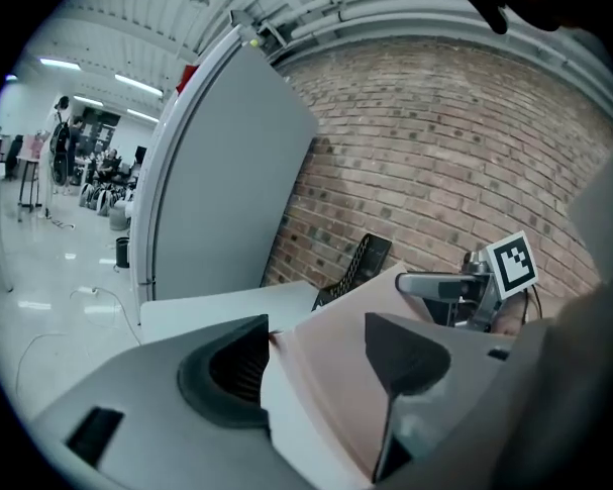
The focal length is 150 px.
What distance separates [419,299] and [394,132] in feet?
2.23

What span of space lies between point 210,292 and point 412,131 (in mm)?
1060

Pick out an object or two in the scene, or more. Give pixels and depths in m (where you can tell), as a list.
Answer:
- sheet (337, 361)
- file holder (358, 264): 0.539 m

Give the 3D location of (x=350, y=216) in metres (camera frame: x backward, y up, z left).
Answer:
(-0.601, 0.116, -0.181)

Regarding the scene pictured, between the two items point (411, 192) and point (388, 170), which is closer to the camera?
point (411, 192)

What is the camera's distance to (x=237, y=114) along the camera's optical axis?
1.213 ft

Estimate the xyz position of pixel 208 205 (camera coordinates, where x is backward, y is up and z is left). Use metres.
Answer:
(-0.439, 0.125, 0.316)

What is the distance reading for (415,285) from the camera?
152mm

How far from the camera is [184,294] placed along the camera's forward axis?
469 millimetres

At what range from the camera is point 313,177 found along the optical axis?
71.5 centimetres

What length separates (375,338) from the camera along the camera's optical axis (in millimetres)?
76

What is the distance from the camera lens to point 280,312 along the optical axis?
0.42m

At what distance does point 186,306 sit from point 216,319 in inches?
3.20

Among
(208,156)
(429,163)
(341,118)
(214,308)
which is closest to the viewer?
(214,308)

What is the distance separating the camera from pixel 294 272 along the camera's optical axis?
2.456 feet

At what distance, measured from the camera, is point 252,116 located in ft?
1.34

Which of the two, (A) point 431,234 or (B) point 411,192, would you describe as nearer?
(A) point 431,234

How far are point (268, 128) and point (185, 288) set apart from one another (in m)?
0.65
